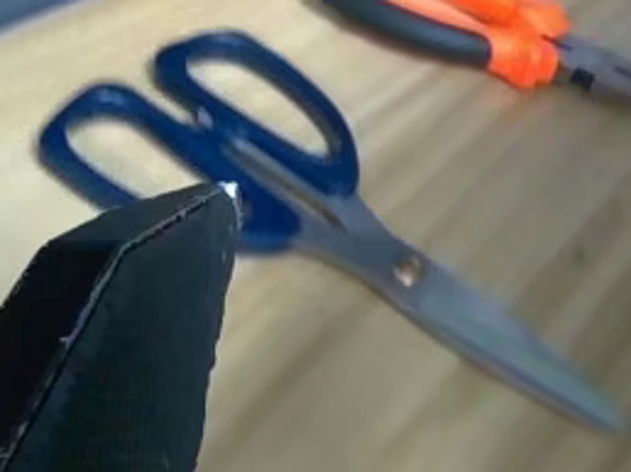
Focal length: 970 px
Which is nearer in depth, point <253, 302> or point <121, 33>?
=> point <253, 302>
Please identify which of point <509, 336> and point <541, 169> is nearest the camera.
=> point <509, 336>
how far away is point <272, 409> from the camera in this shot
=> 9.9 in
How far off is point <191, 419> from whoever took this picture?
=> 3.7 in
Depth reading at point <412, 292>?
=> 10.7 in
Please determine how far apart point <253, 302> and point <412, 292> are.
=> 1.7 in
